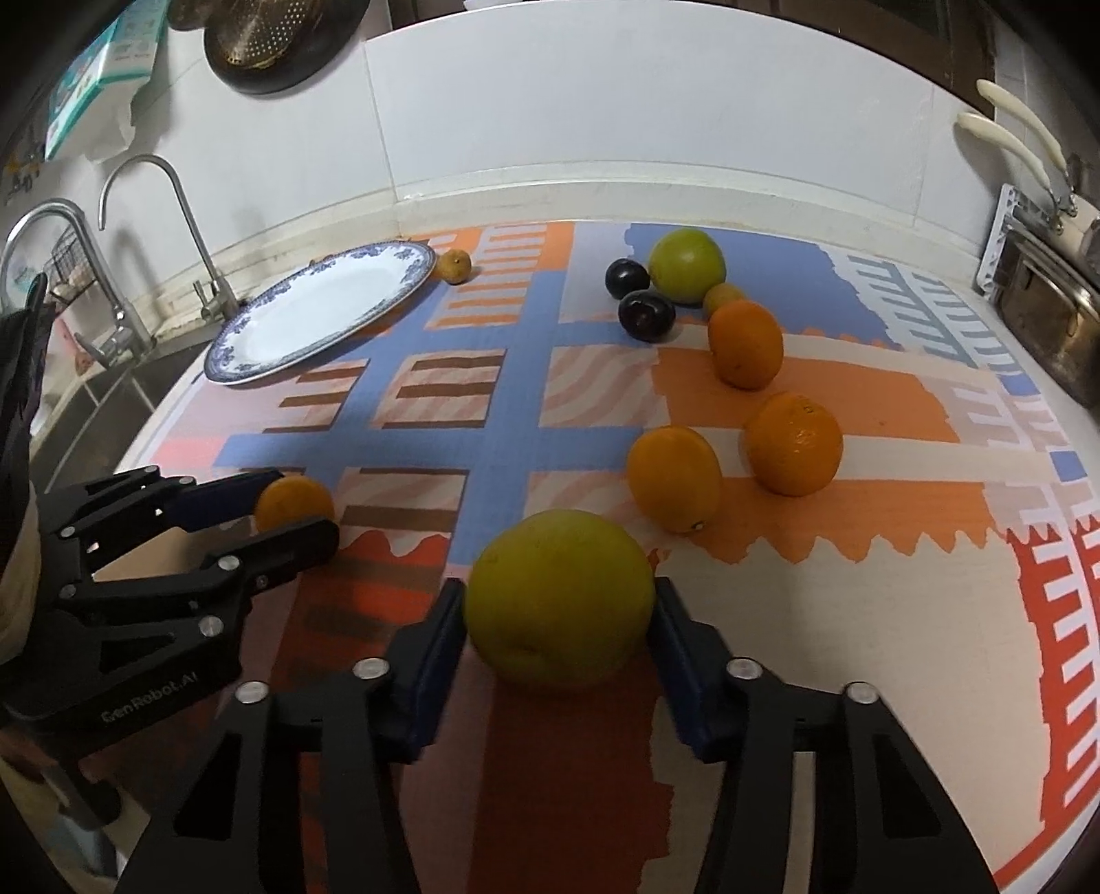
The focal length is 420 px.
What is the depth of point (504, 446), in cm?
17.9
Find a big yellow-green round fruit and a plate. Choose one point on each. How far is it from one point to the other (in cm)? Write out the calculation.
Big yellow-green round fruit: at (559, 594), depth ≈ 9.1 cm
Plate: at (342, 293), depth ≈ 30.9 cm
Difference across the image ≈ 26.1 cm
Depth difference = 30.9 - 9.1 = 21.8 cm
Total distance = √(difference across the image² + depth difference²) = √(26.1² + 21.8²) = 34.0 cm
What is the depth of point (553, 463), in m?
0.170
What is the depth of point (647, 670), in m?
0.116
